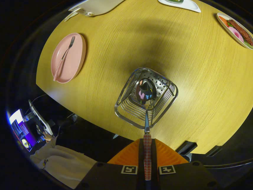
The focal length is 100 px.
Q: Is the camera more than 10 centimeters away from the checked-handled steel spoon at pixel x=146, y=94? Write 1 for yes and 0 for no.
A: 1
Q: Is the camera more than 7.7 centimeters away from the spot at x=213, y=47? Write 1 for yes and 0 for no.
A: 1
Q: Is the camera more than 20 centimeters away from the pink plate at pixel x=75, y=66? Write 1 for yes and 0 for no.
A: 1
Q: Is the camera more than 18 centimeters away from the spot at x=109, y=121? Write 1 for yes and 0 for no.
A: 1
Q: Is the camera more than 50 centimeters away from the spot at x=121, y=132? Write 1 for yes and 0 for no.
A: 0
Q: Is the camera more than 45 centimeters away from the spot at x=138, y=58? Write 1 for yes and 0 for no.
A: 0
